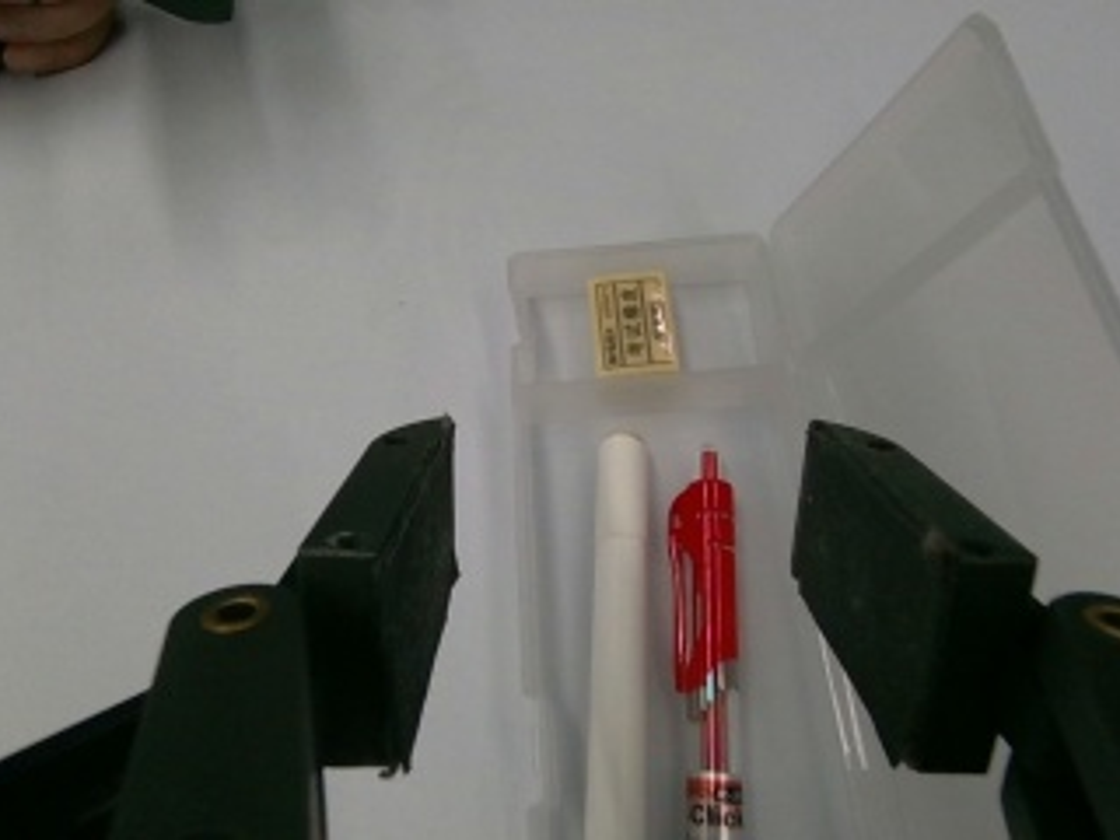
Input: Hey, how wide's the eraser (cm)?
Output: 2
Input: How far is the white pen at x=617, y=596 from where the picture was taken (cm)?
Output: 18
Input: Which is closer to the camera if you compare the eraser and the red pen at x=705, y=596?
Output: red pen
